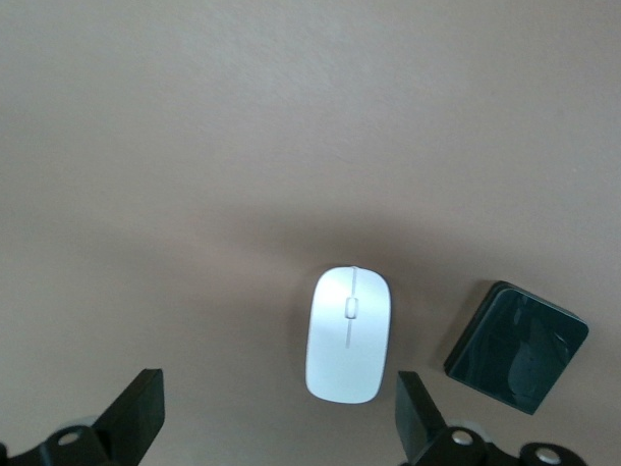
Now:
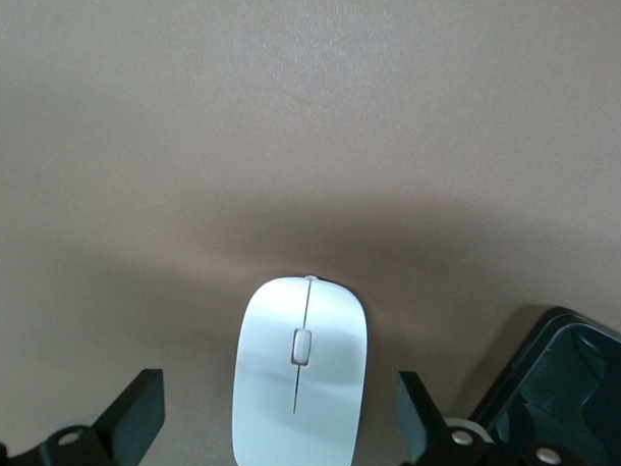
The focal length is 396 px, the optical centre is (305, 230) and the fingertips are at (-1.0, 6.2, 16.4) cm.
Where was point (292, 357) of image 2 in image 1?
[345, 314]
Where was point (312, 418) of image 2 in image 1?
[358, 350]
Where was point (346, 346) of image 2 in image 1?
[378, 307]
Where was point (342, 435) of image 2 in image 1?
[376, 359]
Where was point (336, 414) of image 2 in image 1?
[373, 346]
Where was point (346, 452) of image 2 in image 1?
[378, 371]
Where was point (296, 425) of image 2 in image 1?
[348, 355]
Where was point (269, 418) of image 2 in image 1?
[331, 352]
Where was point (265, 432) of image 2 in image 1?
[328, 362]
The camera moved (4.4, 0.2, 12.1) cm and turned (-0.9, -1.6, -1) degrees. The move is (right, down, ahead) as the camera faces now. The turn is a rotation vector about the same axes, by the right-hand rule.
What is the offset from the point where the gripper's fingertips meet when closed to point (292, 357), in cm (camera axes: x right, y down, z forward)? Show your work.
Same point in image 1: (345, 314)
Lens distortion: small
Corrected for the turn = (345, 314) rotated by (0.9, 1.6, 1) degrees = (355, 309)
Shift in x = 355 - 292 = 63 px
Pixels from centre = 355 - 305 = 50 px
Depth = (focal length * move right - pixels from centre * move ahead) / shift = (396 * 4.4 - 50 * 12.1) / 63 = (1742.4 - 605) / 63 = 1137.4 / 63 = 18.1 cm
Right of the camera = (x - centre x) * depth / focal length = (292 - 305) * 18.1 / 396 = -0.6 cm
Down from the camera = (y - centre y) * depth / focal length = (357 - 230) * 18.1 / 396 = 5.8 cm
Offset = (right, down, depth) - fingertips = (-0.6, 5.8, 18.1) - (-1.0, 6.2, 16.4) = (0.4, -0.4, 1.7) cm
Between the fingers? no
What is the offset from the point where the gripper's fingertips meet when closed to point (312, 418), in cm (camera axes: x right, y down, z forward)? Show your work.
Same point in image 1: (358, 350)
Lens distortion: small
Corrected for the turn = (358, 350) rotated by (0.9, 1.6, 1) degrees = (367, 345)
Shift in y = 345 - 418 = -73 px
Pixels from centre = 345 - 230 = 115 px
Depth = (focal length * move down - pixels from centre * move ahead) / shift = (396 * 0.2 - 115 * 12.1) / (-73) = (79.2 - 1391.5) / (-73) = -1312.3 / (-73) = 18.0 cm
Right of the camera = (x - centre x) * depth / focal length = (312 - 305) * 18.0 / 396 = 0.3 cm
Down from the camera = (y - centre y) * depth / focal length = (418 - 230) * 18.0 / 396 = 8.5 cm
Offset = (right, down, depth) - fingertips = (0.3, 8.5, 18.0) - (-1.0, 6.2, 16.4) = (1.3, 2.3, 1.6) cm
Between the fingers? no
